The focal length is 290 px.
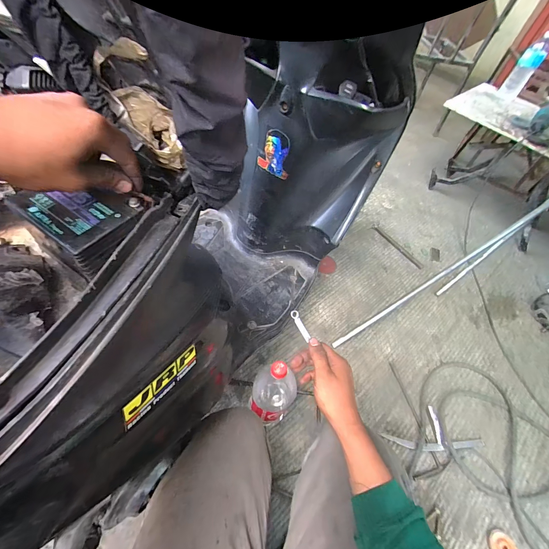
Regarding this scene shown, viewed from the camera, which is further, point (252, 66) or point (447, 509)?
point (447, 509)

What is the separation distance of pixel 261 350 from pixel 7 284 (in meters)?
0.734

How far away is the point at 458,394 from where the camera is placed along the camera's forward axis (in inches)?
36.90

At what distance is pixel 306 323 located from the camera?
1.030 metres

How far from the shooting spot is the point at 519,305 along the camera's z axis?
1187 mm

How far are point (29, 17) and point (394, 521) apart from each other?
2.271 feet

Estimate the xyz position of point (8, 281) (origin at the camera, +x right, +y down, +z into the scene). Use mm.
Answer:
(-264, 6, 284)

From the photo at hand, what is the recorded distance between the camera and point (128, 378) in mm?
283

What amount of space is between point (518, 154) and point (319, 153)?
1954 mm

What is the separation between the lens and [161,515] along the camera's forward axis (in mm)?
426

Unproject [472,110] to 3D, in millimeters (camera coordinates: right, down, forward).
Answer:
(865, -719, 1250)

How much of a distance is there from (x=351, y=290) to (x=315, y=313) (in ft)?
0.645

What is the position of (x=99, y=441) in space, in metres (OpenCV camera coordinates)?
(-0.158, 0.150, 0.263)

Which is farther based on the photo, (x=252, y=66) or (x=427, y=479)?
(x=427, y=479)

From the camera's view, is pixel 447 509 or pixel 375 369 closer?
pixel 447 509

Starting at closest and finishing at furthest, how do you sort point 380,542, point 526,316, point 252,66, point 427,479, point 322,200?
1. point 380,542
2. point 252,66
3. point 322,200
4. point 427,479
5. point 526,316

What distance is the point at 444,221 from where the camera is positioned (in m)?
1.450

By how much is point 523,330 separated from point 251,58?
1.296 metres

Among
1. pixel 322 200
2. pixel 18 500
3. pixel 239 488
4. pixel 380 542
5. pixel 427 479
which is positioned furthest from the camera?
pixel 427 479

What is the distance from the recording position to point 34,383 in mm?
210

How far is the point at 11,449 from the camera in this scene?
0.654ft

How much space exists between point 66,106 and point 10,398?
219 mm

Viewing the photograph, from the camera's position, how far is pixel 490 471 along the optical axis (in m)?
0.825
